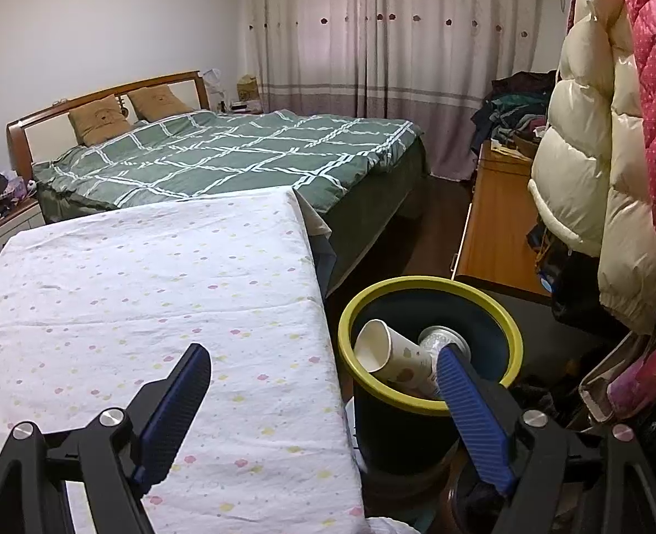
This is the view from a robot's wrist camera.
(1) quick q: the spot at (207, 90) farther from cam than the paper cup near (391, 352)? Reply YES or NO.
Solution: YES.
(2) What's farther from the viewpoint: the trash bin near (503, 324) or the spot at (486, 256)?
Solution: The spot at (486, 256).
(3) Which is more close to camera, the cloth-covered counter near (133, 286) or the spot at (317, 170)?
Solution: The cloth-covered counter near (133, 286).
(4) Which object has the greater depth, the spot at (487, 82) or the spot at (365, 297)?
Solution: The spot at (487, 82).
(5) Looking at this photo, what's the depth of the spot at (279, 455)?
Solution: 22.5 centimeters.
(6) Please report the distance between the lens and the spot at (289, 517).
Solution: 18.4 centimeters.
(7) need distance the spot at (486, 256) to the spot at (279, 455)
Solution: 71.4 centimeters.
